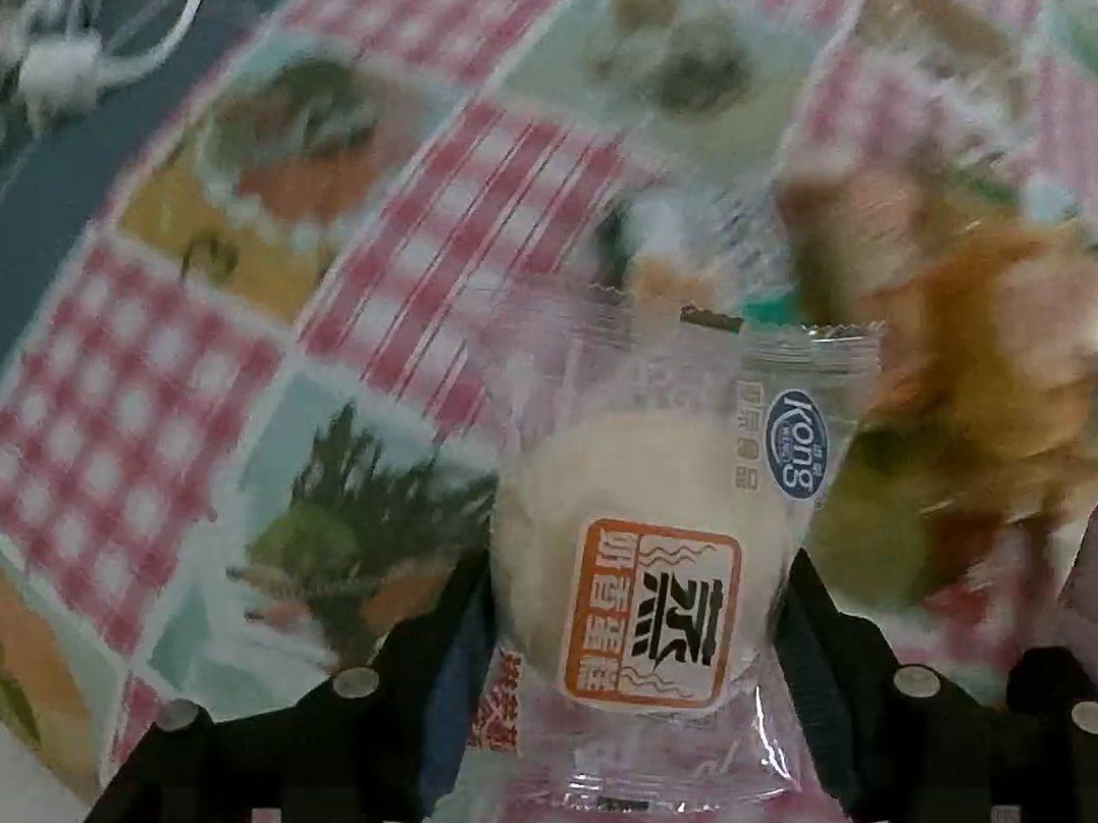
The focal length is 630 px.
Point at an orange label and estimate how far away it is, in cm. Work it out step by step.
Pixel: (657, 593)
Opposite edges: (571, 606), (731, 628)
Size in pixels = √((731 − 571)² + (628 − 606)²) = 162 px
Physical size ≈ 2.6 cm
Distance from the camera = focal length × physical size / size in pixels = 630 × 2.6 / 162 = 10.1 cm
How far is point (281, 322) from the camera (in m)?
0.20
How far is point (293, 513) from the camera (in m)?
0.18
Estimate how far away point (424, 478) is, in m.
0.19
